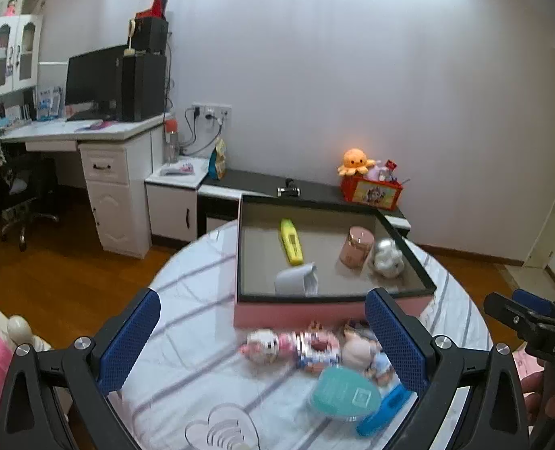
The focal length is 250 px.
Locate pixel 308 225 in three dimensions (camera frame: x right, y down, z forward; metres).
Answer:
(0.060, 0.000, 0.474)

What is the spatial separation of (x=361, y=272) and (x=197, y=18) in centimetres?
150.1

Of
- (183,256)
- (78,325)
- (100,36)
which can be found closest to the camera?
(183,256)

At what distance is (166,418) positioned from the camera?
6.23 inches

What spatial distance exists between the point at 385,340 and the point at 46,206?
201.6 centimetres

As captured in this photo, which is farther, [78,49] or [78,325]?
[78,49]

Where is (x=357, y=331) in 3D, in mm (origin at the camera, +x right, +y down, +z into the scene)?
(99, 129, 271)

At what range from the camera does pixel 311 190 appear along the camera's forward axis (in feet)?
4.562

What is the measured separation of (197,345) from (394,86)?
1541mm

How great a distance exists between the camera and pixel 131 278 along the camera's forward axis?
43.76 inches

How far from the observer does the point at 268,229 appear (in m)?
0.446

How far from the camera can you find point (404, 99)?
1.211 m

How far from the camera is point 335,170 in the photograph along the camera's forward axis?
1.478 meters

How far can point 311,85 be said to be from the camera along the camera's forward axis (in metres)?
1.214

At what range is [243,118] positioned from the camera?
4.356 feet

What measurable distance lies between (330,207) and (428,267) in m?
0.236

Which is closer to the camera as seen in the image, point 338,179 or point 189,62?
point 189,62

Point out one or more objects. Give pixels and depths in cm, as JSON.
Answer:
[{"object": "block toy", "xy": [293, 348], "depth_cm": 23.5}, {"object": "white desk", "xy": [113, 142], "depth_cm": 87.7}, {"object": "teal case", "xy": [343, 394], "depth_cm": 18.5}, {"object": "pink box", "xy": [299, 310], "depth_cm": 26.4}]
